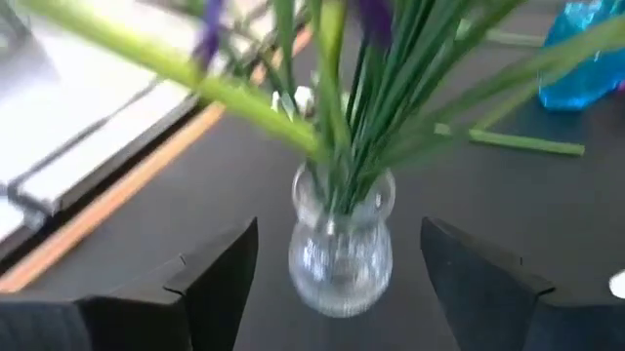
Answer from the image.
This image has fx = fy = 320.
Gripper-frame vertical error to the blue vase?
up 43 mm
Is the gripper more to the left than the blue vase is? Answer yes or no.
yes
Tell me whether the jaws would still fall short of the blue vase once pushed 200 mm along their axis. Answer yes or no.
yes
